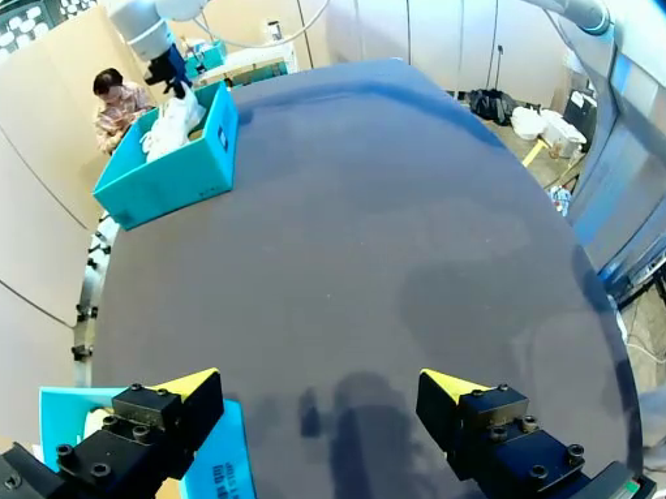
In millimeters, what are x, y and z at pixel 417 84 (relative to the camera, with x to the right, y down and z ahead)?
(279, -545, 756)

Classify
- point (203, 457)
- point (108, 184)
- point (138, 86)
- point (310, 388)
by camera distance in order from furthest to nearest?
point (138, 86)
point (108, 184)
point (310, 388)
point (203, 457)

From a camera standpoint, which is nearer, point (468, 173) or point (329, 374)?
point (329, 374)

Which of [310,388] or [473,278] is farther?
[473,278]

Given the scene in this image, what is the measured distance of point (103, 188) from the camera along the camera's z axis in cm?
41.6

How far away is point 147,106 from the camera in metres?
1.425

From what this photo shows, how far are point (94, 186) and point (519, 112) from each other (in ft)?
11.930

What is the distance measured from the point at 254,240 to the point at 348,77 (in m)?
0.718

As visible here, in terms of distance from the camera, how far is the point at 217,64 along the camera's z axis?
4.681 ft

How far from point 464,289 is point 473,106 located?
7.783 ft

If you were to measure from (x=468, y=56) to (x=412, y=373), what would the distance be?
2593 mm

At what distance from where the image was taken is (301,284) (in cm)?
39.7

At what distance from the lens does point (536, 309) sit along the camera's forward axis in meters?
0.326

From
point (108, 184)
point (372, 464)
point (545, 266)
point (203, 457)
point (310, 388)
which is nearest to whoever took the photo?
point (203, 457)

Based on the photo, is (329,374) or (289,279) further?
(289,279)

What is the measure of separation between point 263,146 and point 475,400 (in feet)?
2.159

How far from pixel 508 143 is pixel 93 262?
11.367ft

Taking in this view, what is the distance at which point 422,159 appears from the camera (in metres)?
0.527

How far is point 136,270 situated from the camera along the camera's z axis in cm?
45.6

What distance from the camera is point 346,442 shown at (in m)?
0.268

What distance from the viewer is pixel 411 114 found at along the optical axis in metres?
0.637

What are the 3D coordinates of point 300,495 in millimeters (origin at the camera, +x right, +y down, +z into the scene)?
(-36, 294, 230)

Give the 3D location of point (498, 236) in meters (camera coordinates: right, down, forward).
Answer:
(0.279, -0.026, 0.405)
